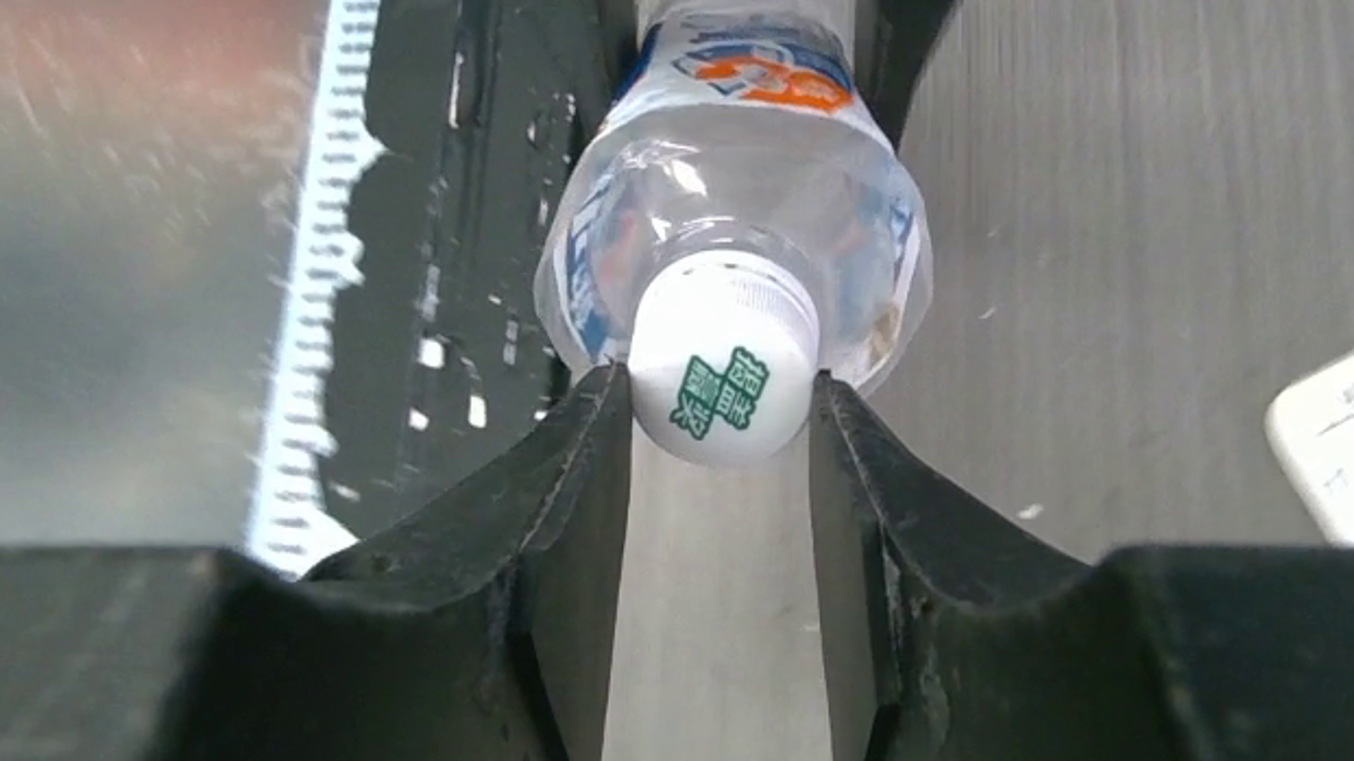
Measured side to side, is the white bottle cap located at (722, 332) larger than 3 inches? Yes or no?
no

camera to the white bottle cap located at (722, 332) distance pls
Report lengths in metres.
0.142 metres

